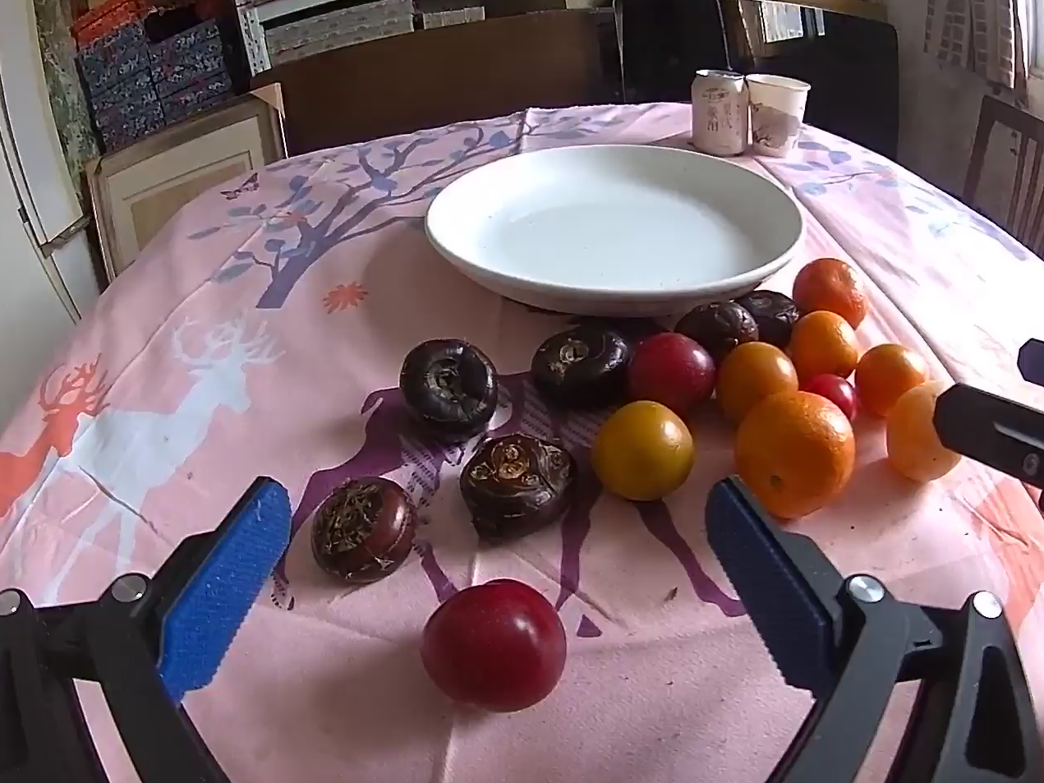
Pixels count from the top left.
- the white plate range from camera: 35.1 cm.
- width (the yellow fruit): 3.7 cm.
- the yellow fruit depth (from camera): 16.7 cm.
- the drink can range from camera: 45.7 cm.
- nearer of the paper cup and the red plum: The red plum.
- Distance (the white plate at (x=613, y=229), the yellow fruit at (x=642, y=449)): 22.2 cm.
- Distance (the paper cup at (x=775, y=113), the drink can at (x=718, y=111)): 6.5 cm.
